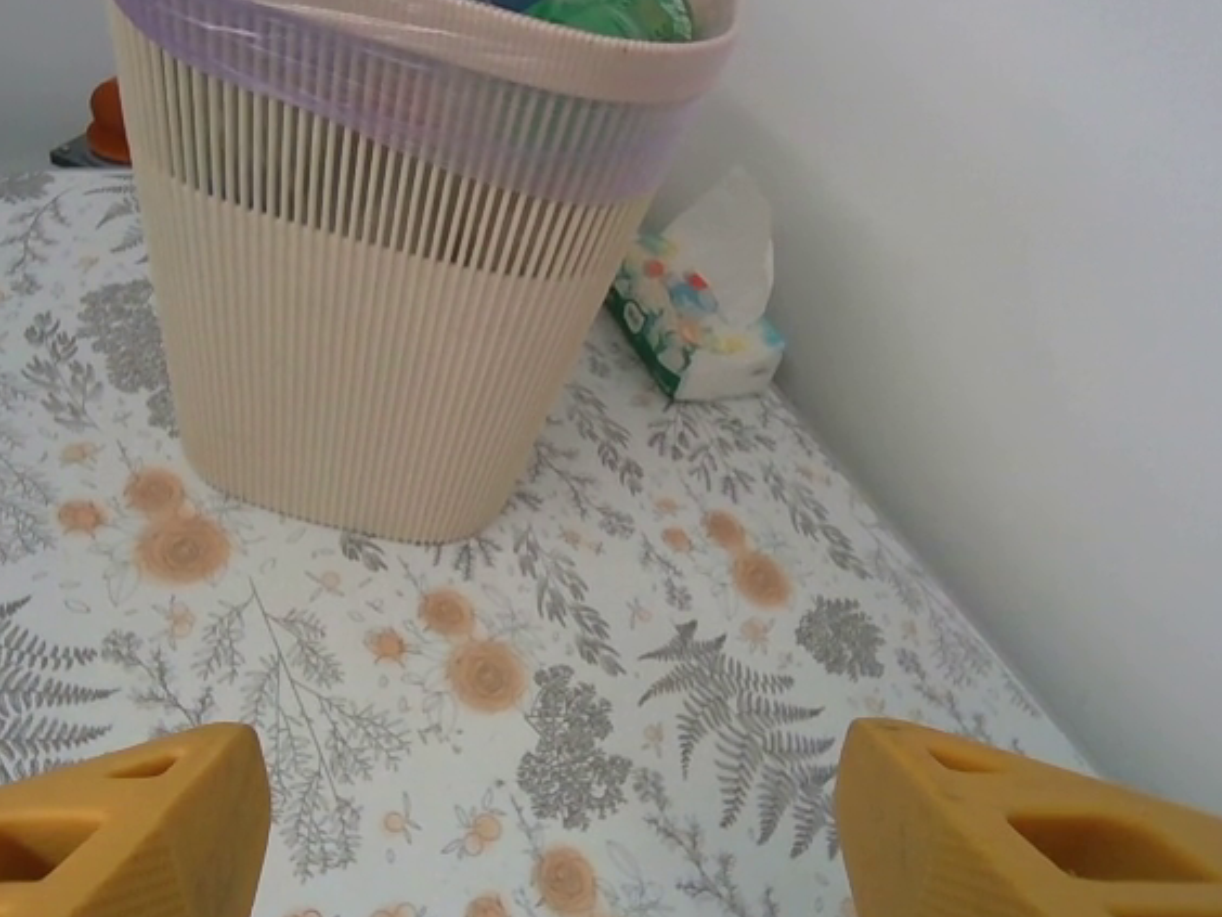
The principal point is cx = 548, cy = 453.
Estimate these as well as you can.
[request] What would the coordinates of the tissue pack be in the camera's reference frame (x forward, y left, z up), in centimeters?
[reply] (64.0, -12.1, 11.1)
